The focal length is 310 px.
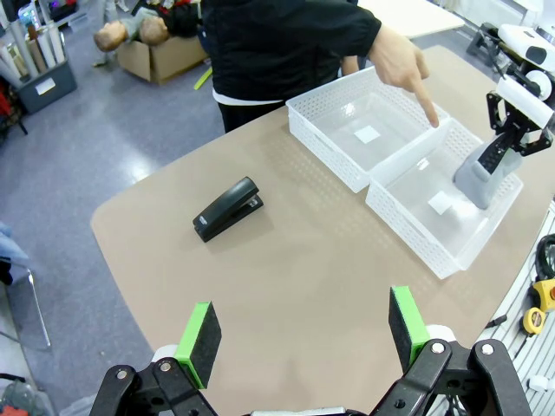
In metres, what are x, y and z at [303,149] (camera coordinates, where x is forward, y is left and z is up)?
(0.606, -0.049, 0.124)

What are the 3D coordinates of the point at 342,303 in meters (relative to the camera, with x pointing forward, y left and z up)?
(0.452, -0.095, -0.136)

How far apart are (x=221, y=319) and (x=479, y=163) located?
16.69 inches

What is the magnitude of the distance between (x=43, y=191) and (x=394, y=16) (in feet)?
6.980

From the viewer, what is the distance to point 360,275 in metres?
0.477

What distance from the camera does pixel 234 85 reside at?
2.427 ft

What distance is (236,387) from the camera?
1.255 ft

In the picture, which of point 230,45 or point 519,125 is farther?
point 230,45

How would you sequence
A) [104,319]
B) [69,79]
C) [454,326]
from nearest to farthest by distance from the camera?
[454,326] → [104,319] → [69,79]

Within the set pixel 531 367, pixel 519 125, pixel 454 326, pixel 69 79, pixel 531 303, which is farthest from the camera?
pixel 69 79

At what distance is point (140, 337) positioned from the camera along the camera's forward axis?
121.6 centimetres

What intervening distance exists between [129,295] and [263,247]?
22.6cm

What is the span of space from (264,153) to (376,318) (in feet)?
1.173

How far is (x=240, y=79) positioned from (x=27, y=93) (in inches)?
91.61

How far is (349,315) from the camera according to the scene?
443mm

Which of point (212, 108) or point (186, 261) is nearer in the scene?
point (186, 261)

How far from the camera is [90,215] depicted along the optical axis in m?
1.527

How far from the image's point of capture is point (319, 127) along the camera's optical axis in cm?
63.5

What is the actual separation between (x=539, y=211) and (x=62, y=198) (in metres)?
2.176

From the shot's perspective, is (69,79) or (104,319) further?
(69,79)

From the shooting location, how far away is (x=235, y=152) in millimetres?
593

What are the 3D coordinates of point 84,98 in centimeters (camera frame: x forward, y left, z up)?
(207.5, 156.2, 92.1)

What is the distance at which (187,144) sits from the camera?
180.7cm
